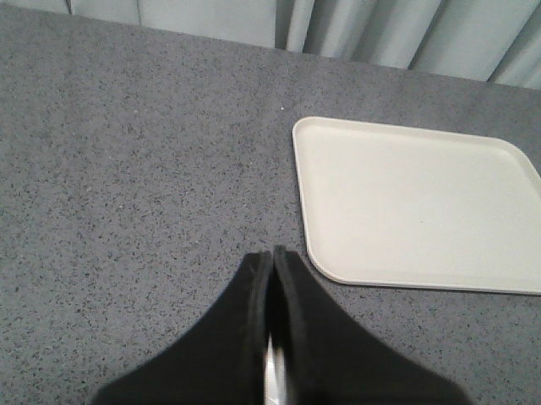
In the real scene, the surface at x=249, y=305 and the surface at x=13, y=222 are separated by 0.329 m, point to point.
Relative to the camera, the surface at x=355, y=95 sits at a depth of 0.564 m.
Looking through the camera, the surface at x=249, y=305 is about 0.087 m away.
In camera coordinates, the surface at x=338, y=366 has a depth of 0.064 m.
Relative to the camera, the surface at x=13, y=222 sits at a depth of 0.343 m.
From the lens, the surface at x=463, y=106 is about 0.599 m away.
